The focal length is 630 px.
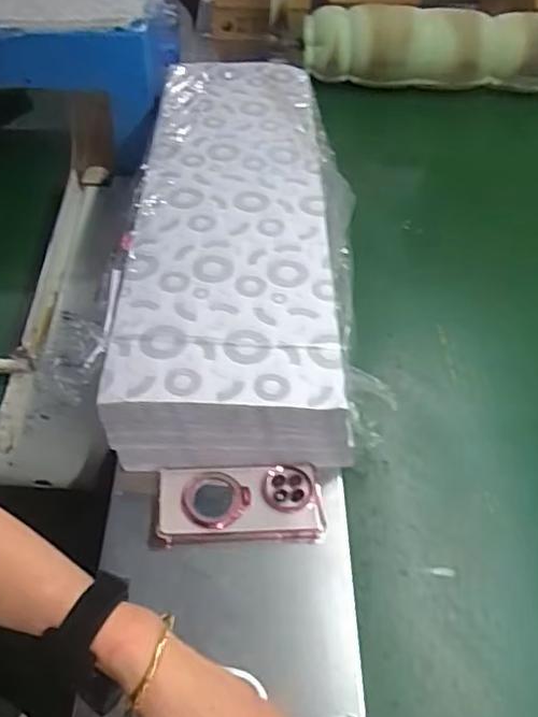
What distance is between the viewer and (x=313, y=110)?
981mm

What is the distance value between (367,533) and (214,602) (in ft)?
0.58

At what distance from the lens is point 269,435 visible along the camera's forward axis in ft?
2.06

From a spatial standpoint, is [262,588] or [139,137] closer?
[262,588]

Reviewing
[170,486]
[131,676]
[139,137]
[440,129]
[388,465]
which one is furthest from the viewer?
[440,129]

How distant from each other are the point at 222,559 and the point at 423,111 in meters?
1.07

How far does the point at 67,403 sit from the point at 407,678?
48.2cm

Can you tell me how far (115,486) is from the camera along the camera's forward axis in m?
0.64

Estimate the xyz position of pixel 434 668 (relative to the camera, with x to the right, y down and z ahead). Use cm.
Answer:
(14.8, 27.9, 57.6)

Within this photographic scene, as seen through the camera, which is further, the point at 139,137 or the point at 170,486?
the point at 139,137

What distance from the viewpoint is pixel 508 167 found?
4.291 feet

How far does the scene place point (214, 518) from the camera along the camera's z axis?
60.0cm

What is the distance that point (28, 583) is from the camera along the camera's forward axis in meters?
0.37

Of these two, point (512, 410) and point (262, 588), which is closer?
point (262, 588)

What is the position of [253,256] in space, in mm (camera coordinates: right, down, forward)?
(-20, -123, 752)

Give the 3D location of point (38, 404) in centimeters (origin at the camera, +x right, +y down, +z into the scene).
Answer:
(-29.1, 5.8, 77.5)

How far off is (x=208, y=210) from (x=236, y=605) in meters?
0.48

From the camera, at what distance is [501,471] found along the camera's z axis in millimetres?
703

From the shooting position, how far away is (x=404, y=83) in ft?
4.30

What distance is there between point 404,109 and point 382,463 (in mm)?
886

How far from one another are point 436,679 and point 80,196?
0.90 metres

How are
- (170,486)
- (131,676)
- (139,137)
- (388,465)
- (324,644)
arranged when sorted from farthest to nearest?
(139,137)
(388,465)
(170,486)
(324,644)
(131,676)

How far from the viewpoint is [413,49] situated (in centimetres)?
128.2
